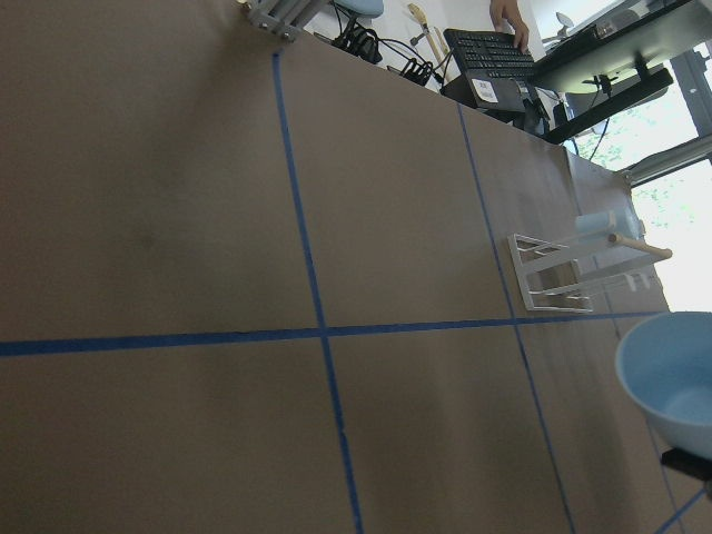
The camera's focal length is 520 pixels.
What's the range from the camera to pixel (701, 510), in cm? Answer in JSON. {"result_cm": 108.3}
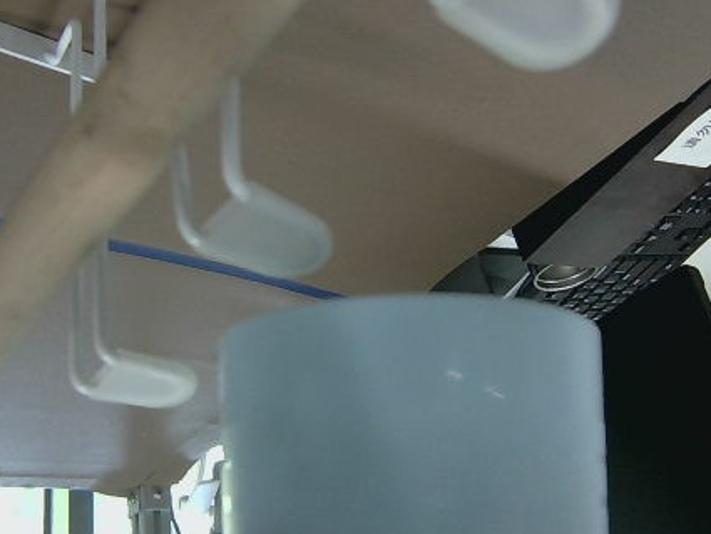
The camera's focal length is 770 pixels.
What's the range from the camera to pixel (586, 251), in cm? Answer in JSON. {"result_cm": 60.5}
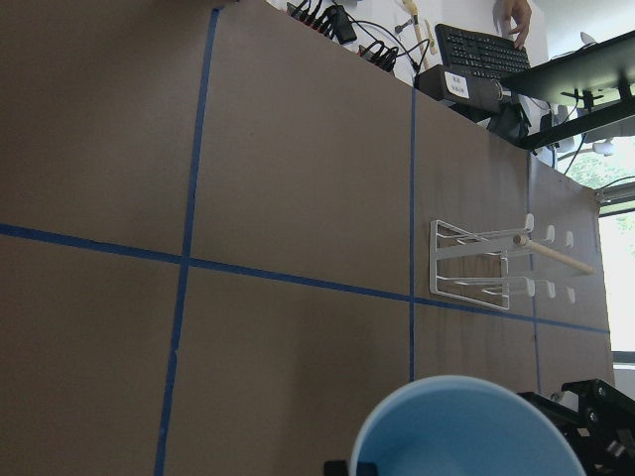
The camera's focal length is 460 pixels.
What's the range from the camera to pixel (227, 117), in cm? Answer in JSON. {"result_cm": 60.1}
